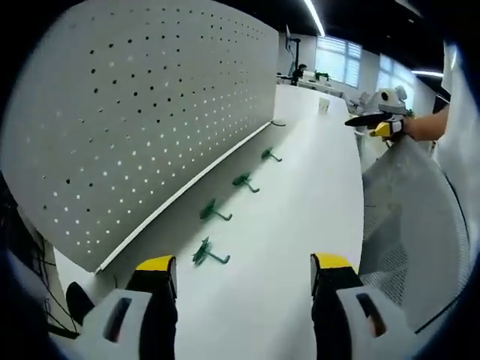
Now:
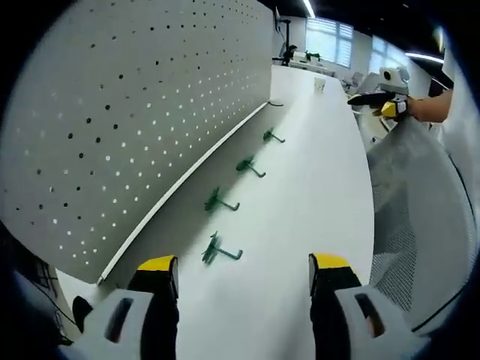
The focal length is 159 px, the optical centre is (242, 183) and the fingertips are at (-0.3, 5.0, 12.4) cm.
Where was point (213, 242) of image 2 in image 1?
[204, 246]
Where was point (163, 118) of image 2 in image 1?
[169, 133]
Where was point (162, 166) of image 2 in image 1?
[166, 175]
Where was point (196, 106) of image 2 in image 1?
[200, 124]
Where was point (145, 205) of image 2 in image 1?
[147, 209]
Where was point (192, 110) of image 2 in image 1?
[196, 127]
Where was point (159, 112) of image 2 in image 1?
[166, 127]
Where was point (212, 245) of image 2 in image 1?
[203, 248]
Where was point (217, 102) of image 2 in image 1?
[220, 121]
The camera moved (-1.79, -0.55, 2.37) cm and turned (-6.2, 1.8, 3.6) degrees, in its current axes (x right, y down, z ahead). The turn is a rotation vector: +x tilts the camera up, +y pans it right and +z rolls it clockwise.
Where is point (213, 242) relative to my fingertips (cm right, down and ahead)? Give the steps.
Same point in image 1: (204, 246)
Lens distortion: too large to triangulate
Depth ~ 19.3 cm
Right of the camera ~ -3.7 cm
Down from the camera ~ 7.7 cm
Offset = (right, down, depth) - fingertips = (-3.7, 7.7, 19.3) - (-0.3, 5.0, 12.4) = (-3.4, 2.7, 6.9) cm
Between the fingers? no
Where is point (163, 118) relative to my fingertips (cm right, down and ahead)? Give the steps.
Same point in image 1: (169, 133)
Lens distortion: too large to triangulate
Depth ~ 18.7 cm
Right of the camera ~ -10.9 cm
Down from the camera ~ -8.9 cm
Offset = (right, down, depth) - fingertips = (-10.9, -8.9, 18.7) - (-0.3, 5.0, 12.4) = (-10.6, -13.9, 6.3) cm
Between the fingers? no
